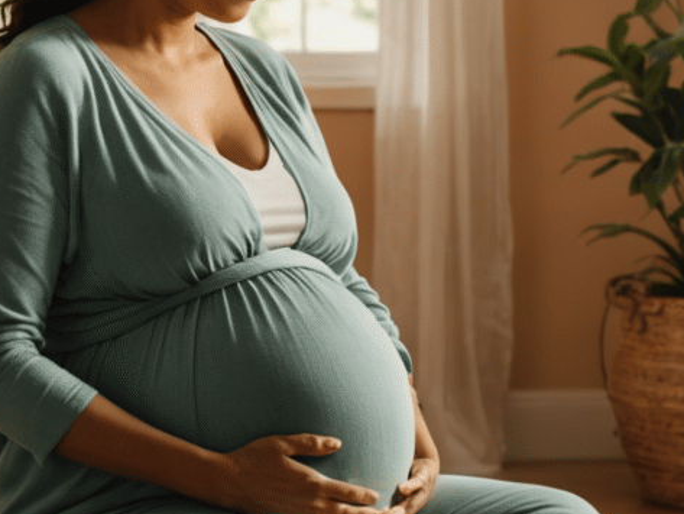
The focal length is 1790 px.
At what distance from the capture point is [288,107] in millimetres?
2318

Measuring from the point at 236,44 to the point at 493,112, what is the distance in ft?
5.67

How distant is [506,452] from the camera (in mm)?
4151

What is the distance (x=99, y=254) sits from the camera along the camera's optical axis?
203 cm

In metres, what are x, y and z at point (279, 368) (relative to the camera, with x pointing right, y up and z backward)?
(-0.07, -0.12, -2.00)

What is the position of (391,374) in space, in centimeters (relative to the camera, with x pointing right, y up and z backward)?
(6, -14, -210)

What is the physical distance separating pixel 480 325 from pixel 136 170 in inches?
82.7

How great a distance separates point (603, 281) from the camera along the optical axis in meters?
4.20

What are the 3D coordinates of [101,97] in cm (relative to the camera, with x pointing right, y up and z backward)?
(-28, 18, -205)

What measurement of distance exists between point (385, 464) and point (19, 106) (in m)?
0.58

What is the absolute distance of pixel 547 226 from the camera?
4.17 meters

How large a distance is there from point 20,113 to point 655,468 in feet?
6.52

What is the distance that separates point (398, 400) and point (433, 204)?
1.89 m

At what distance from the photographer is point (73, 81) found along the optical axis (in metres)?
2.03

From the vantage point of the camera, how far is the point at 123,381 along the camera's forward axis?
2.04 meters

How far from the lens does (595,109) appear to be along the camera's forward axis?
418cm

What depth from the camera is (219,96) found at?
87.9 inches

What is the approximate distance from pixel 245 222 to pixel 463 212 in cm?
193
